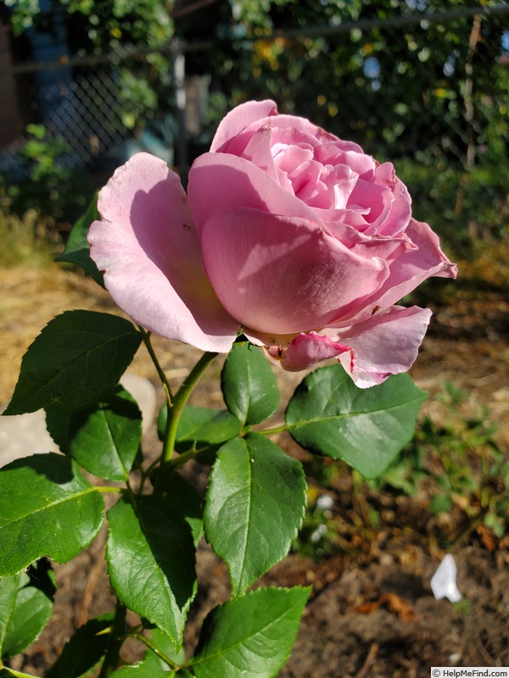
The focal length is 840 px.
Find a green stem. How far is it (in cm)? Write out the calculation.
Location: (177, 413)
Opposite edges: (155, 487), (208, 352)
Span in the image = sqrt((208 - 155)^2 + (487 - 352)^2) = 145 px
Actual span: about 5.0 cm
Depth = focal length * actual span / span in the image = 840 * 5.0 / 145 = 29.0 cm
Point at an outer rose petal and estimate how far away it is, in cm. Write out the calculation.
Location: (156, 257)
Opposite edges: (119, 169), (202, 348)
Span in the image = sqrt((202 - 119)^2 + (348 - 169)^2) = 197 px
Actual span: about 6.0 cm
Depth = focal length * actual span / span in the image = 840 * 6.0 / 197 = 25.6 cm
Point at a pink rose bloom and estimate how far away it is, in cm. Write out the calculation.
Location: (272, 248)
Opposite edges: (99, 210), (453, 276)
Span in the image = sqrt((453 - 99)^2 + (276 - 210)^2) = 360 px
Actual span: about 10.7 cm
Depth = focal length * actual span / span in the image = 840 * 10.7 / 360 = 25.0 cm
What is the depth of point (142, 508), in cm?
28.3
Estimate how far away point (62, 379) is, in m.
0.273
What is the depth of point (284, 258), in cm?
23.9
